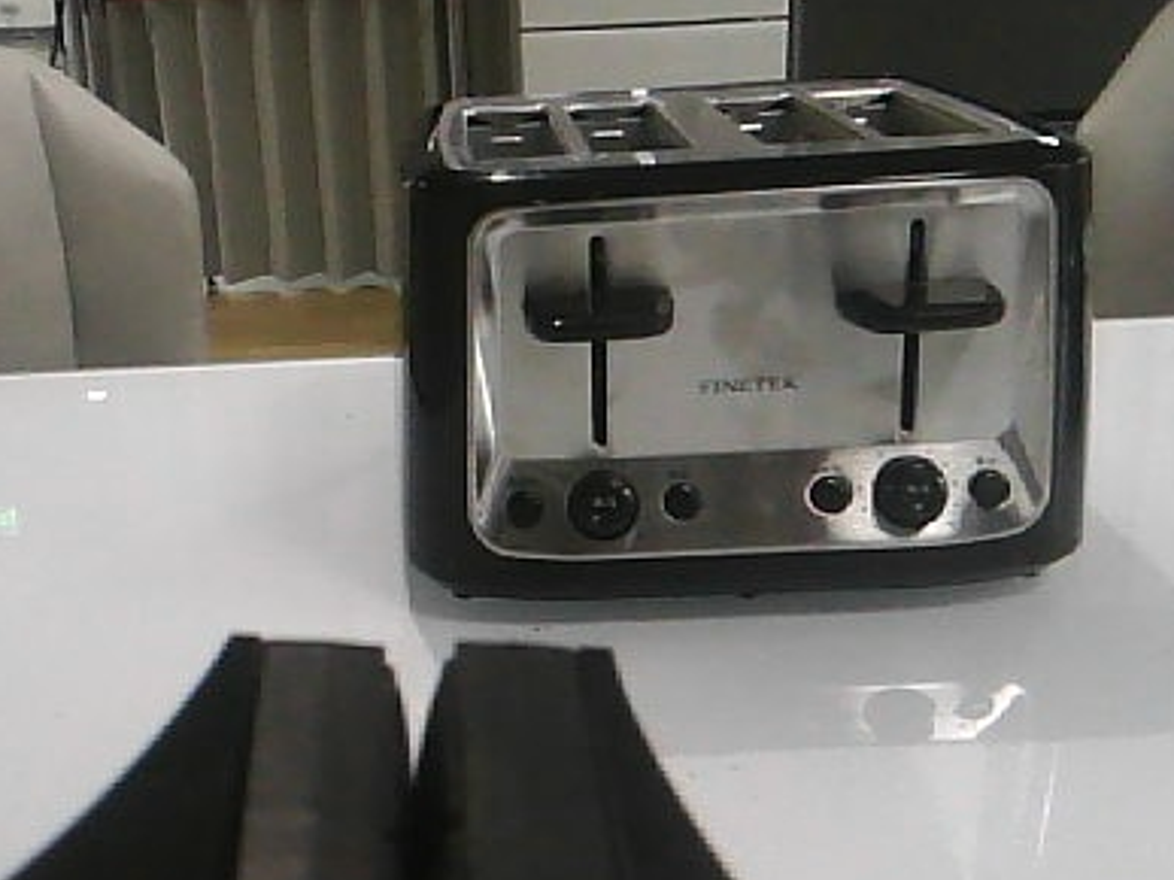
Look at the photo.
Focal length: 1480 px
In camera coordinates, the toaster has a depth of 547 mm.
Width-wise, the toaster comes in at 248 mm.
